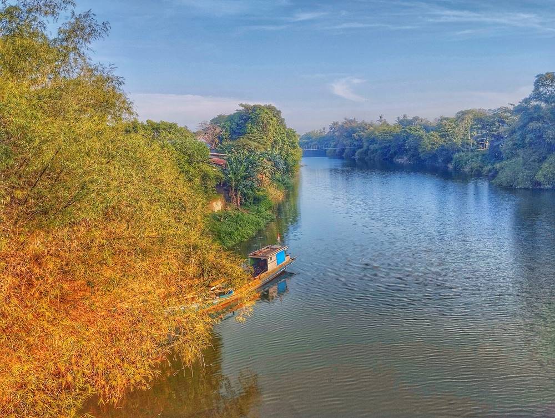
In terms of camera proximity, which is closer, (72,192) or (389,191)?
(72,192)

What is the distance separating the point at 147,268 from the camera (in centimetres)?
1148

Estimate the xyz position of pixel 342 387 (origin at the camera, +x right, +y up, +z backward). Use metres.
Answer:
(2.06, -5.65, -13.54)

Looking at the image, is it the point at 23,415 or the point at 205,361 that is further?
the point at 205,361

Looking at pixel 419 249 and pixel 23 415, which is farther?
pixel 419 249

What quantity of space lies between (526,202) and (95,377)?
41539 mm

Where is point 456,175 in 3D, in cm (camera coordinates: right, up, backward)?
(2690, 501, -6438)

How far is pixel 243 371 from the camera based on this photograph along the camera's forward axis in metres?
14.8

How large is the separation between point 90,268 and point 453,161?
71438 millimetres

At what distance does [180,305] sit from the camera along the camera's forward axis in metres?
12.6

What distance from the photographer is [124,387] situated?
13.0 m

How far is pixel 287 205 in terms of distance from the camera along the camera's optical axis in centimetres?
4506

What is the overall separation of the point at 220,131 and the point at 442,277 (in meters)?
52.3

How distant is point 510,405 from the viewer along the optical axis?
1238 centimetres

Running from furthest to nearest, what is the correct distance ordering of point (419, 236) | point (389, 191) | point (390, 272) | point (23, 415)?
point (389, 191) > point (419, 236) > point (390, 272) > point (23, 415)

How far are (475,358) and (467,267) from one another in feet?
32.8

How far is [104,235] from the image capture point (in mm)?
10320

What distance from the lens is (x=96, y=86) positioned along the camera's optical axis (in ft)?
51.8

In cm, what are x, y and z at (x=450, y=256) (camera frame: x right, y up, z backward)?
(1036, -286, -2566)

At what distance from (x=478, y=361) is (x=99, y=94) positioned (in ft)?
53.5

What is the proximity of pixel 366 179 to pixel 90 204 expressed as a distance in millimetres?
59127

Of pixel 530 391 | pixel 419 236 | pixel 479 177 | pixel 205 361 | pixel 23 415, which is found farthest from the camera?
pixel 479 177

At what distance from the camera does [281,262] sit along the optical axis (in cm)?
2402
